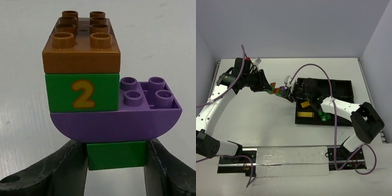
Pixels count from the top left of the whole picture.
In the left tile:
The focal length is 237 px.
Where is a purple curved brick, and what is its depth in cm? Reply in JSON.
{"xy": [117, 124], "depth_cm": 11.1}
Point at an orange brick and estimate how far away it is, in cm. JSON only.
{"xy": [82, 46], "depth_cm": 9.6}
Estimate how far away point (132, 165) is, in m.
0.127
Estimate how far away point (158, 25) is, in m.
0.391
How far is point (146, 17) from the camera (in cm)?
39.4
